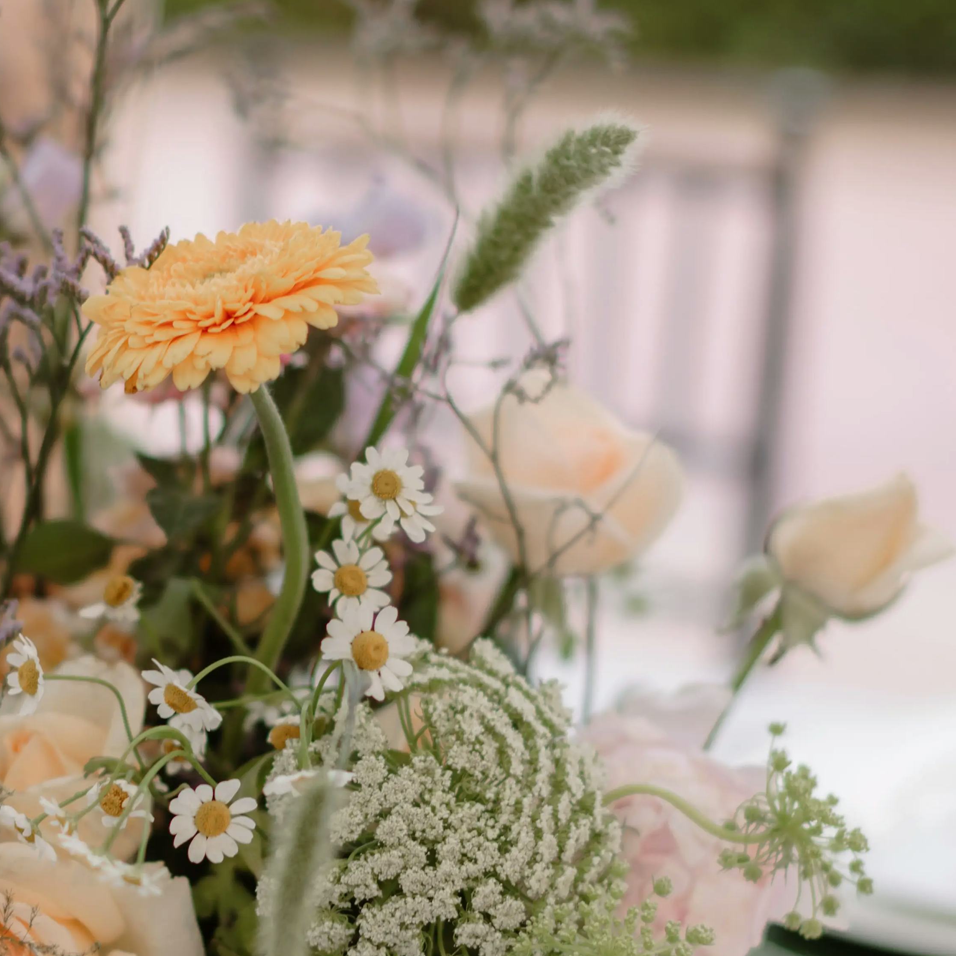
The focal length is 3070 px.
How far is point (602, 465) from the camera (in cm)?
76.6
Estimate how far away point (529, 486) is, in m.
0.763
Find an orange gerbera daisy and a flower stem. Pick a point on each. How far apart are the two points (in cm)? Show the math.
Orange gerbera daisy: pixel (225, 306), depth ≈ 63.6 cm
Flower stem: pixel (287, 530), depth ≈ 69.2 cm
Offset across the image ≈ 4.6 cm
Depth offset = 69.2 - 63.6 = 5.6 cm
Straight-line distance = √(offset across the image² + depth offset²) = √(4.6² + 5.6²) = 7.2 cm
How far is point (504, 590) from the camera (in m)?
0.798
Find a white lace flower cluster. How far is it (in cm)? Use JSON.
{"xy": [462, 851], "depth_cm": 65.7}
